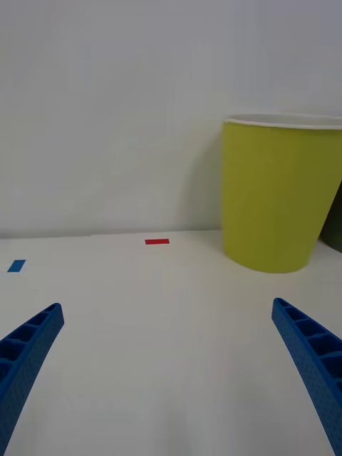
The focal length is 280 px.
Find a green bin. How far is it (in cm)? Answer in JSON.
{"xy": [278, 196], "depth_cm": 39.0}
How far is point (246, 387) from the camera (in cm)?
27.8
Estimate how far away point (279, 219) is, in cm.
40.9
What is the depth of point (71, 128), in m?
0.49
